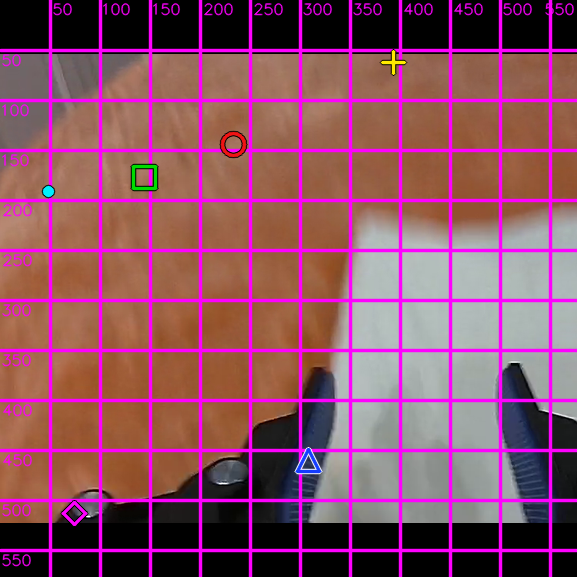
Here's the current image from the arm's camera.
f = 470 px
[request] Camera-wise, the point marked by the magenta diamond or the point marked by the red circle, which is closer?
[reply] The point marked by the magenta diamond
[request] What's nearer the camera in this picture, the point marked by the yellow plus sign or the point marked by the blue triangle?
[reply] The point marked by the blue triangle
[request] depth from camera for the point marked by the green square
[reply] 41.6 centimetres
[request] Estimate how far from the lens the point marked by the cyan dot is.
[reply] 43.4 centimetres
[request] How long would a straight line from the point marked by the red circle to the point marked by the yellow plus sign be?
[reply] 23.8 centimetres
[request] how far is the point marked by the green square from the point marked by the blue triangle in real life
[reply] 37.6 centimetres
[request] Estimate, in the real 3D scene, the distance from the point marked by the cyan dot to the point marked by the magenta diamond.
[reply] 43.7 centimetres
